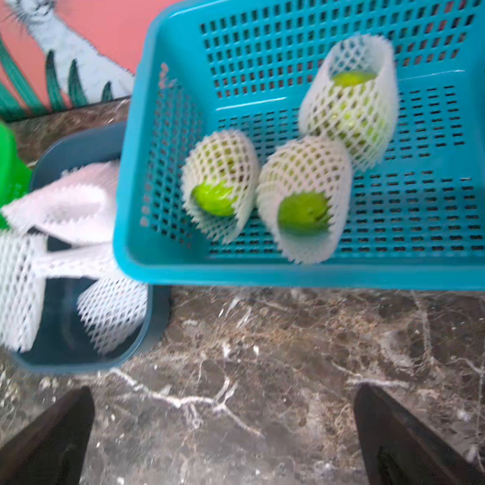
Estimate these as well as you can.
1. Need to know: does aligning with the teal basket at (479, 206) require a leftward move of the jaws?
No.
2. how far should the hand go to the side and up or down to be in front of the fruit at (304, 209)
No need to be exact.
Right: 6 centimetres, up: 2 centimetres.
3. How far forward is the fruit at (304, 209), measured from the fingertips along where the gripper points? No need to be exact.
14 centimetres.
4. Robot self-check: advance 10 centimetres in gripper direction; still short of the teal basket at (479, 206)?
Yes.
